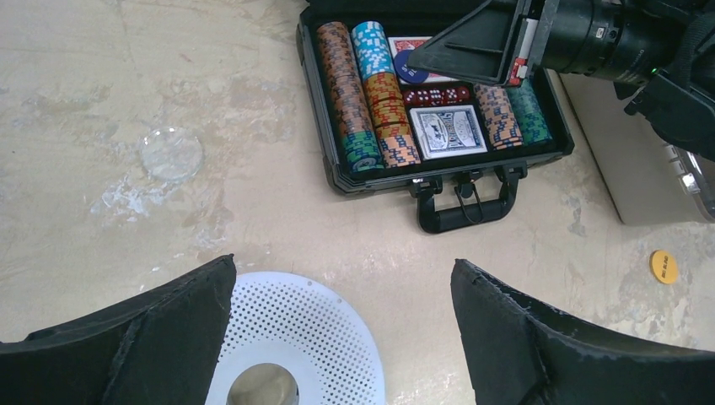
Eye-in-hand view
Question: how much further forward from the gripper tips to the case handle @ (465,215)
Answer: about 18.9 centimeters

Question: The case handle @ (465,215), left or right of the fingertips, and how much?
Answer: 12.7 centimeters to the right

